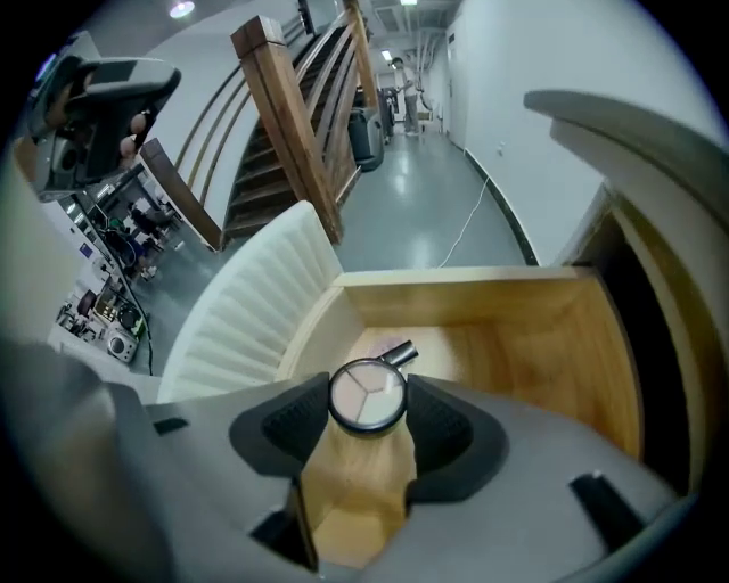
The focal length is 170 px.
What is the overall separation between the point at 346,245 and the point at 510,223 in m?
1.192

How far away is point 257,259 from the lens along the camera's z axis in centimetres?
9.3

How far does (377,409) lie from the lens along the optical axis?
9.6 cm

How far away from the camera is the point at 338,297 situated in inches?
6.00

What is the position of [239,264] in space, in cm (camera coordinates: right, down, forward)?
(-7.6, -1.5, 8.6)

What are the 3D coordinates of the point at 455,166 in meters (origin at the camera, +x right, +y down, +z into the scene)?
(1.024, -1.492, 1.680)

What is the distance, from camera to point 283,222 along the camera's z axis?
0.333 ft

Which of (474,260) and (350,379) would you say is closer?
(350,379)

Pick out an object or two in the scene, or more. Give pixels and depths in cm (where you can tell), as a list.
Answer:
- open wooden drawer (513, 342)
- small dark makeup stick (396, 353)
- round compact (367, 397): 9.9 cm

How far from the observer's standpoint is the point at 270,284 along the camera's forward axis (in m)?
0.103

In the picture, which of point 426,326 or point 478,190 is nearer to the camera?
point 426,326

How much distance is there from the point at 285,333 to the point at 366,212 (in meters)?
1.399

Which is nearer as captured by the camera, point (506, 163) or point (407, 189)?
point (506, 163)

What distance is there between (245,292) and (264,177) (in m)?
1.939

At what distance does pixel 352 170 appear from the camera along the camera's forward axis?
1.600 m

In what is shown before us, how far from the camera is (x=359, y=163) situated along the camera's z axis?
1.734 metres

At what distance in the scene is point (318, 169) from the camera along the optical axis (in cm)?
77.8

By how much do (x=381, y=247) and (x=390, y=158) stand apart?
184.8 cm
